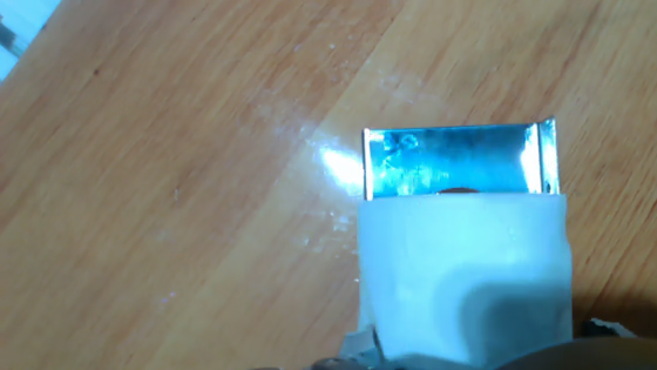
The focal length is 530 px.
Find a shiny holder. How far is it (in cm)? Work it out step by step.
Position in the image: (456, 159)
Edge pixels: (364, 162), (555, 155)
Size in the image = sqrt((555 - 364)^2 + (162 - 155)^2) = 191 px
Physical size ≈ 10.4 cm
Depth = focal length * physical size / size in the image = 530 * 10.4 / 191 = 28.9 cm
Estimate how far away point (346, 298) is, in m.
0.292
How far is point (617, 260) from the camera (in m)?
0.288
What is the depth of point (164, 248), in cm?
29.8
